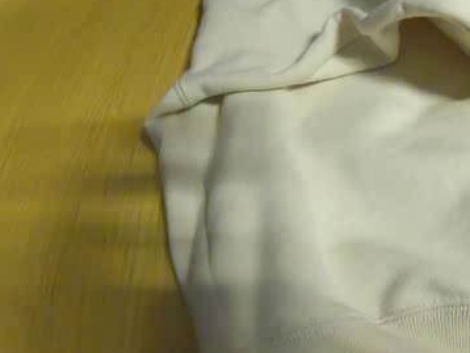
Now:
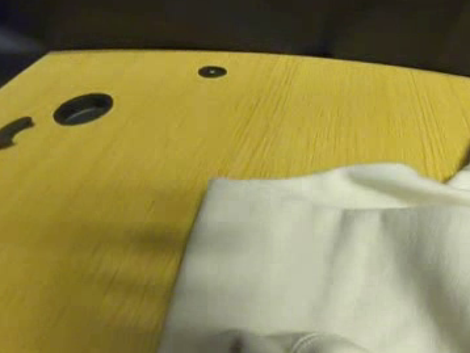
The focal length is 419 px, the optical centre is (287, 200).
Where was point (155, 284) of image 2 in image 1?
out of view
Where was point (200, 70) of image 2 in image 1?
out of view
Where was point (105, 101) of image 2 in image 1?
out of view
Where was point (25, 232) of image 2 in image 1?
out of view
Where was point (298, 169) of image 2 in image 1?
out of view
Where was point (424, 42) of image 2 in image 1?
out of view
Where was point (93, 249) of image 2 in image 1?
out of view
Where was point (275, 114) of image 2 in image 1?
out of view
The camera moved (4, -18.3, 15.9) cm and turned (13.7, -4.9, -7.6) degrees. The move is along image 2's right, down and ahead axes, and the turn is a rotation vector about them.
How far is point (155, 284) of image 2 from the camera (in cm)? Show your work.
Same point in image 1: out of view, so can't triangulate
Estimated depth ≈ 19.1 cm
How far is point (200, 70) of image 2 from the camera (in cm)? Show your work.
Same point in image 1: out of view, so can't triangulate
Estimated depth ≈ 36.0 cm
